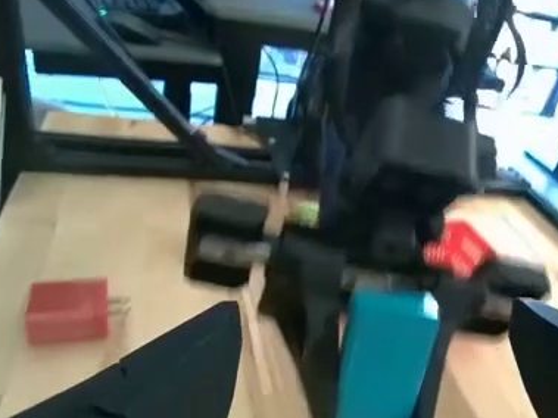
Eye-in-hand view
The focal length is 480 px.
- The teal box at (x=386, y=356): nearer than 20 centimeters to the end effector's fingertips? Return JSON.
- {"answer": true}
